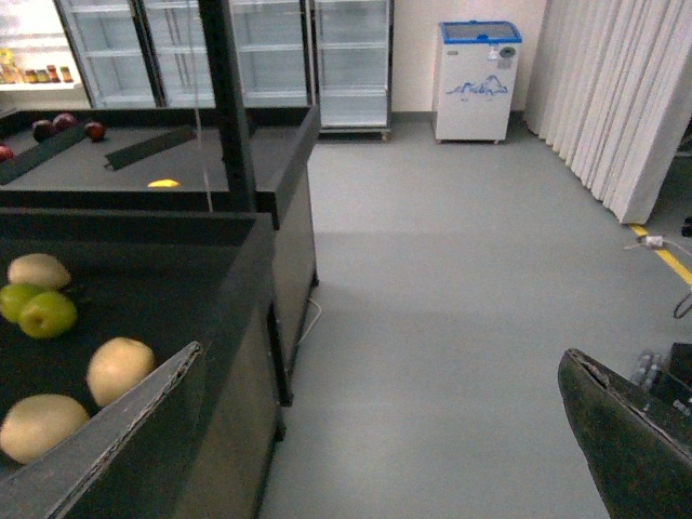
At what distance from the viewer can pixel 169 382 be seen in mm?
82

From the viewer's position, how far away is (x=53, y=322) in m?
0.69

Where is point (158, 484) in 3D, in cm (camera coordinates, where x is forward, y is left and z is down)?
(8.0, 3.5, 4.1)

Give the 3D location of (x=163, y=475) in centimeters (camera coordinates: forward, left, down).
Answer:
(8.2, 3.5, 4.0)

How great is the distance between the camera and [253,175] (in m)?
0.92

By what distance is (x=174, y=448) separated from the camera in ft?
0.28

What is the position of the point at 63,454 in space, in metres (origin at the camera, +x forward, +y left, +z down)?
(0.066, 0.044, 0.030)

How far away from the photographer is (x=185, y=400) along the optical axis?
0.288 feet

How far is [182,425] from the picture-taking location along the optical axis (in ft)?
0.28

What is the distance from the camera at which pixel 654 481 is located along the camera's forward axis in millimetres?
73

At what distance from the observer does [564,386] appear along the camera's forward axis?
0.10 m

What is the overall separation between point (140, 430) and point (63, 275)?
87.5cm

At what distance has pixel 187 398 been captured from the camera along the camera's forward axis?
89 mm
